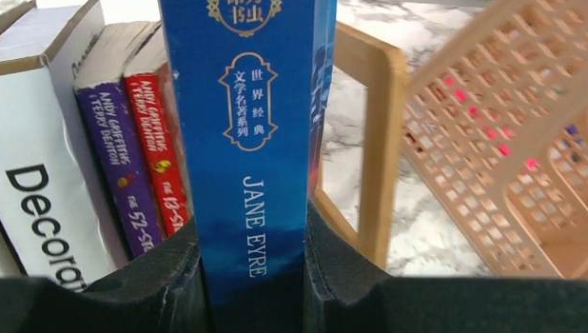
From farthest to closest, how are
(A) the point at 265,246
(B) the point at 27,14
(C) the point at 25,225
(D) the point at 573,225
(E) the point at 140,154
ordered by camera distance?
(D) the point at 573,225 > (B) the point at 27,14 > (E) the point at 140,154 > (C) the point at 25,225 > (A) the point at 265,246

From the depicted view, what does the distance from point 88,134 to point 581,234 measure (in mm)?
500

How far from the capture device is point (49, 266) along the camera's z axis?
0.191 m

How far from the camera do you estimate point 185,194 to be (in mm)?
236

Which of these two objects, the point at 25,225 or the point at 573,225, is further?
the point at 573,225

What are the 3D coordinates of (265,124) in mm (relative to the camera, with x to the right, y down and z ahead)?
(-5, -8, 77)

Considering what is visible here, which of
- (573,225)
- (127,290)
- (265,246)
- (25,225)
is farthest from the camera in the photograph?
(573,225)

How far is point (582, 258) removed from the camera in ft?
1.429

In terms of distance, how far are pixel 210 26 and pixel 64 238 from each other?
162 mm

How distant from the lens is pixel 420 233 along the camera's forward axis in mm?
487

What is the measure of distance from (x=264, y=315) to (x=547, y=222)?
18.99 inches

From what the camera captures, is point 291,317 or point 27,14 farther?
point 27,14

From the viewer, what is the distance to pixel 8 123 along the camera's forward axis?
0.153 metres

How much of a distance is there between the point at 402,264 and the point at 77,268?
36.2 cm

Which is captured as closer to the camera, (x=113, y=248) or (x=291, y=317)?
(x=291, y=317)

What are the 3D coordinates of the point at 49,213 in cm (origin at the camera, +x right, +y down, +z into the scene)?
(-10.8, 2.1, 17.7)

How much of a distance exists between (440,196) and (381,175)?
0.797 ft

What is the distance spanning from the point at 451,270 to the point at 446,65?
241 mm

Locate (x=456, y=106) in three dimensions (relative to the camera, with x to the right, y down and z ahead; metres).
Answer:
(0.156, -0.059, 0.400)

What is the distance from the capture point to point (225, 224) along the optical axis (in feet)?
0.295

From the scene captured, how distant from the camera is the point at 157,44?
0.776 feet

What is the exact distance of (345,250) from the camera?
0.310ft

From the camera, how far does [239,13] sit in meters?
0.064
